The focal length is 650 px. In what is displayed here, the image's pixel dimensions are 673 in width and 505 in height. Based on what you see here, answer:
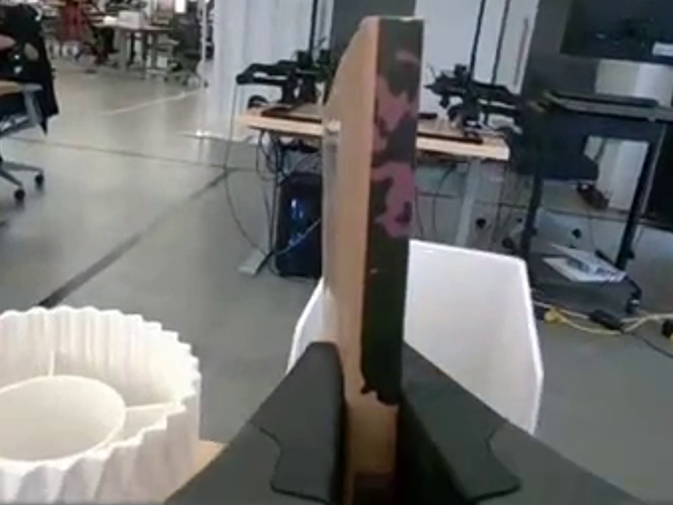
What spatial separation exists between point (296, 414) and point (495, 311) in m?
0.27

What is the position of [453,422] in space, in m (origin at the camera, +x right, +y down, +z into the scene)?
(0.013, 0.019, 0.074)

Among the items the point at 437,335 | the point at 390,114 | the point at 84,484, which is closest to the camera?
the point at 390,114

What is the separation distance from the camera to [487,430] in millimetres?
72

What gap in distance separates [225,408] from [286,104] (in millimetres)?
1738

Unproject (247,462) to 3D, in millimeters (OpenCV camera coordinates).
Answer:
(-9, 21, 63)

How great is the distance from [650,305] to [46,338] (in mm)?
3510

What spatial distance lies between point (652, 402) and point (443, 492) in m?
2.82

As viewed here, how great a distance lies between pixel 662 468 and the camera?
7.086ft

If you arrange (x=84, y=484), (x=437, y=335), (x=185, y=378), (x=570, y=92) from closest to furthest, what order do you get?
(x=84, y=484) < (x=185, y=378) < (x=437, y=335) < (x=570, y=92)

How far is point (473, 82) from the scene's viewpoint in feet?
11.38

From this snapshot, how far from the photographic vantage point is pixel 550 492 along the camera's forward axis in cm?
6.0

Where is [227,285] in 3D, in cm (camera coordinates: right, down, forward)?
(-51.7, 15.4, 301.7)

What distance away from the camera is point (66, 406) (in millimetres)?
259

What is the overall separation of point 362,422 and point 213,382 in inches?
89.33

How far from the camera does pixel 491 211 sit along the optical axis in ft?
12.65

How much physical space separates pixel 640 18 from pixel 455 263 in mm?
2915

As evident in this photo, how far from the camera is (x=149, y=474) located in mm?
218

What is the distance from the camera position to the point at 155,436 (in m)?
0.22

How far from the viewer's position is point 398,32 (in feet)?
0.25

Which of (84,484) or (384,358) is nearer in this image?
(384,358)

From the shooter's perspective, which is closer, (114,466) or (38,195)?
(114,466)

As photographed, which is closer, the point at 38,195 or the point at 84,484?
the point at 84,484
